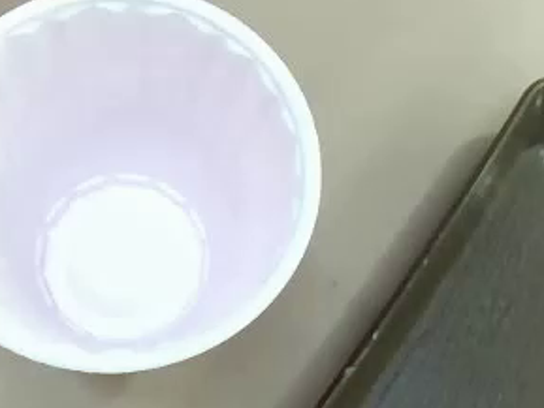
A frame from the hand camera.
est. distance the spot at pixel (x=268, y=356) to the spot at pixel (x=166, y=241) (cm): 5.7
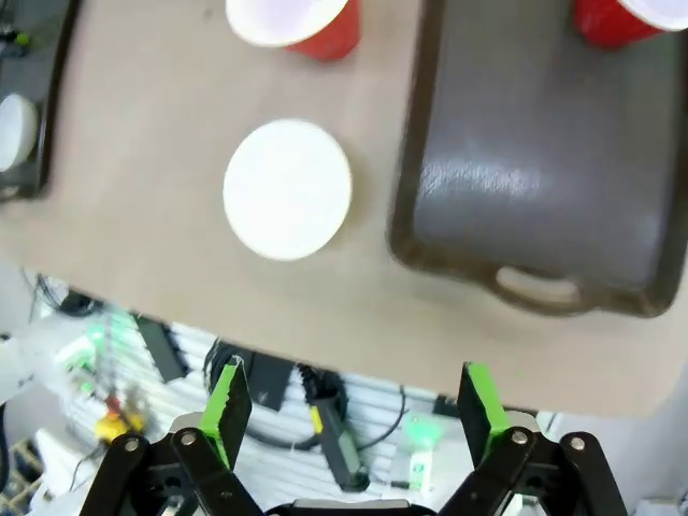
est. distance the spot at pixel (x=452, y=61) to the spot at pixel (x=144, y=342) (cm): 63.1
